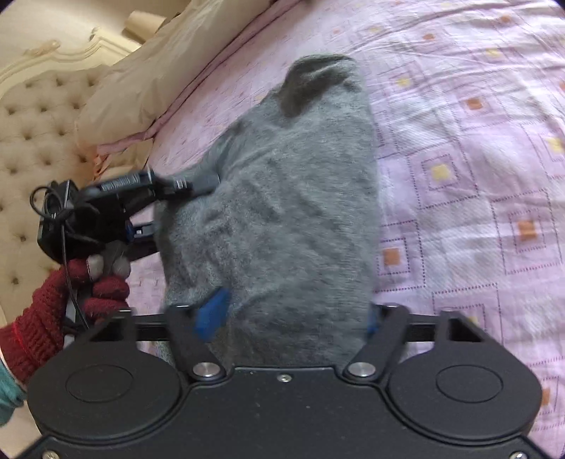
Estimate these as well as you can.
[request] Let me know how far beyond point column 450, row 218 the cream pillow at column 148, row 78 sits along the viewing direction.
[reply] 43 cm.
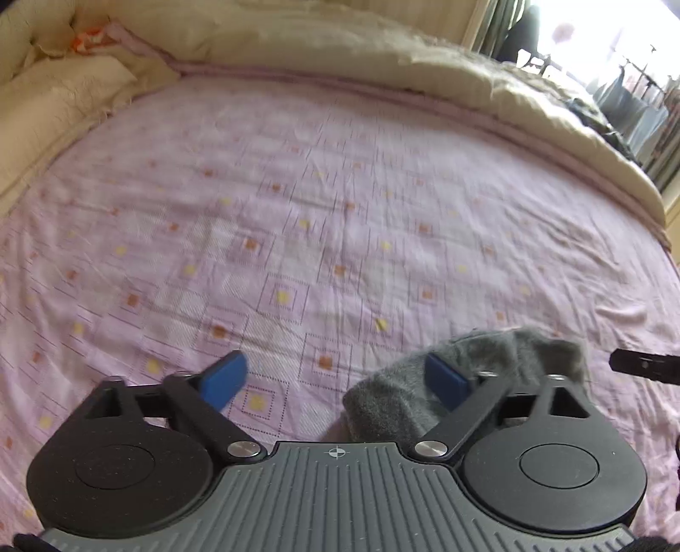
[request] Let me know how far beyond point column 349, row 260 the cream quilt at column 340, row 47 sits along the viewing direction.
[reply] 20 cm.
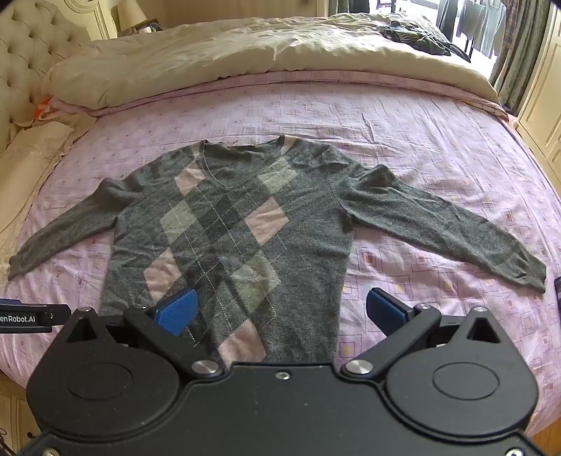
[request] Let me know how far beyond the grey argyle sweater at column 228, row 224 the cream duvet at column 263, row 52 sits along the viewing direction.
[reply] 23 cm.
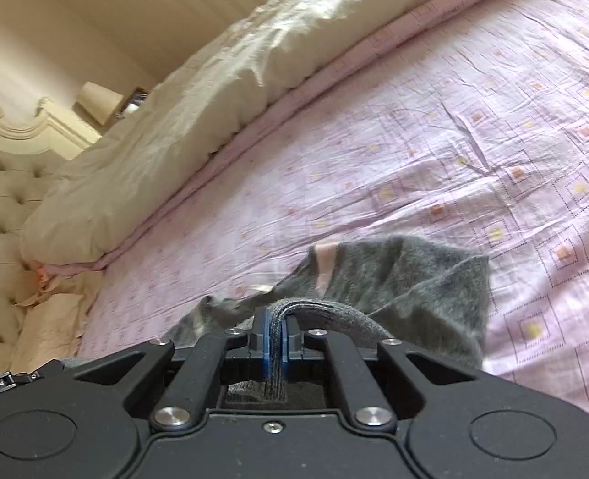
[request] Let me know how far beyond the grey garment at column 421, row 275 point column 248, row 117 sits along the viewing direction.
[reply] 32 cm.
